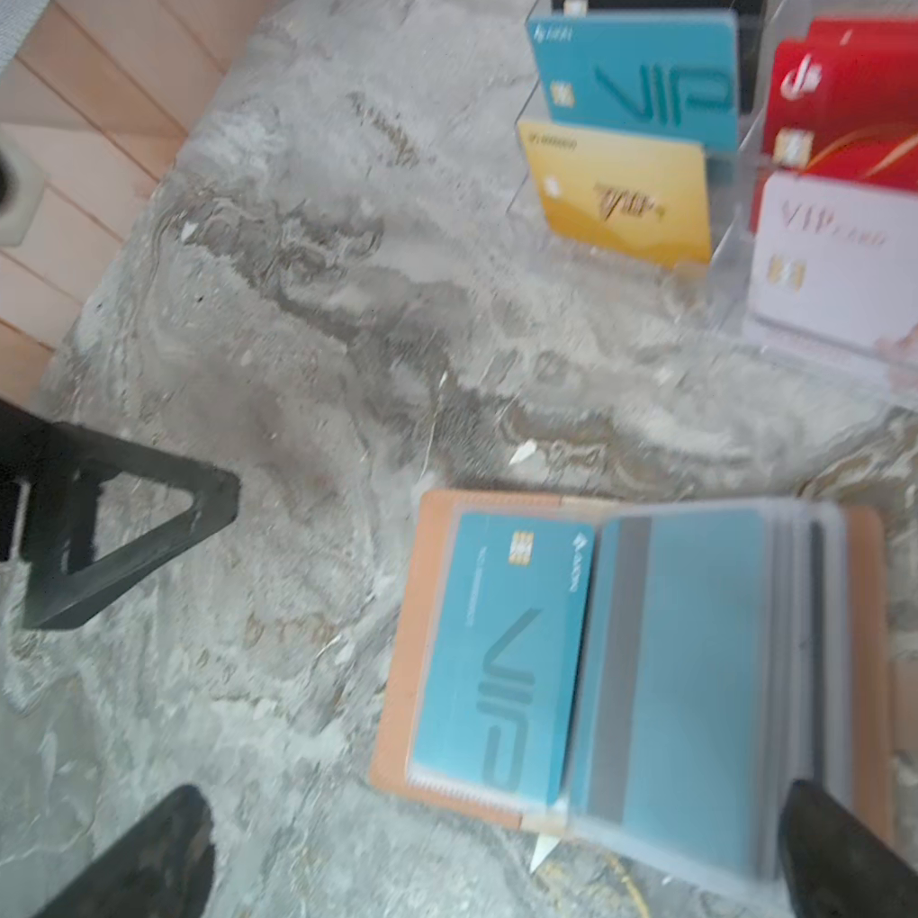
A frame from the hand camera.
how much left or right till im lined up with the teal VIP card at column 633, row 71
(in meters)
right 0.052 m
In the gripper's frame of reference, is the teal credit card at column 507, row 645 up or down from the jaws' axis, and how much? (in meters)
down 0.058 m
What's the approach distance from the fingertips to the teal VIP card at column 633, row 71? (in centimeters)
about 18.6 cm
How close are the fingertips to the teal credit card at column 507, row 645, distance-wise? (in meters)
about 0.116 m
